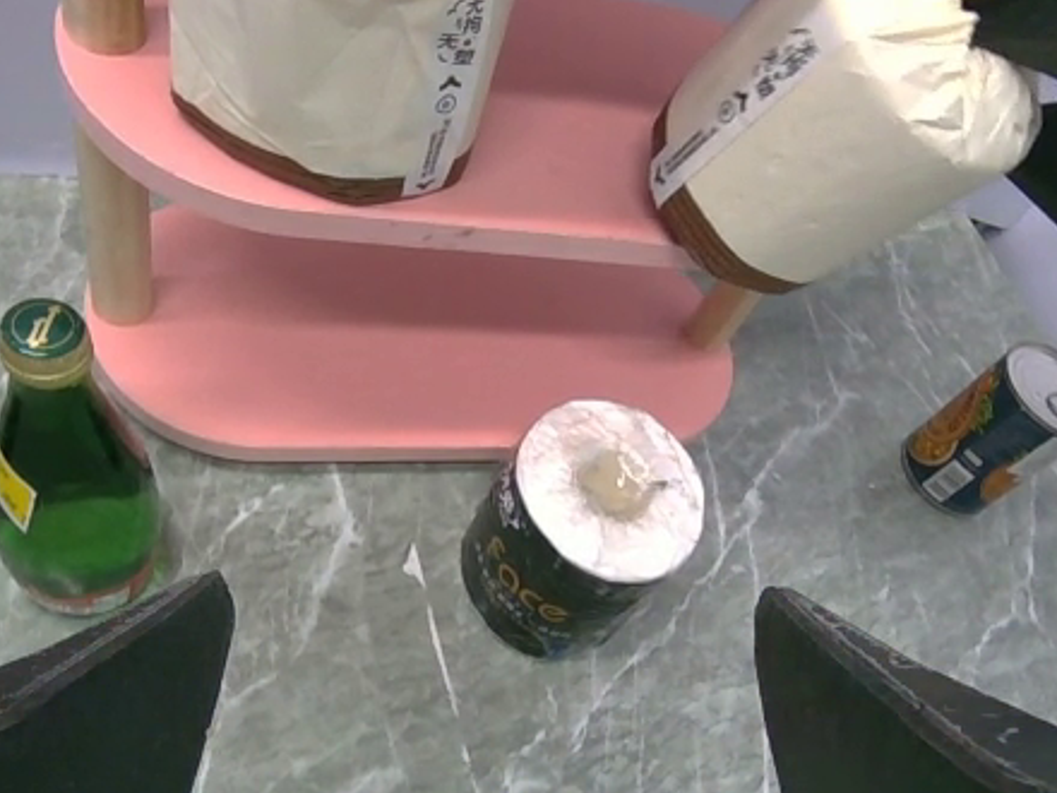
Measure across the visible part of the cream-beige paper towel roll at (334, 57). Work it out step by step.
Physical span ≈ 11.7 cm
Edges: (171, 57), (496, 57)
Span in the image = 496 - 171 = 325 px
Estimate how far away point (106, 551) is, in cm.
39.6
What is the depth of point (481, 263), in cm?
60.5
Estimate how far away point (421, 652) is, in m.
0.49
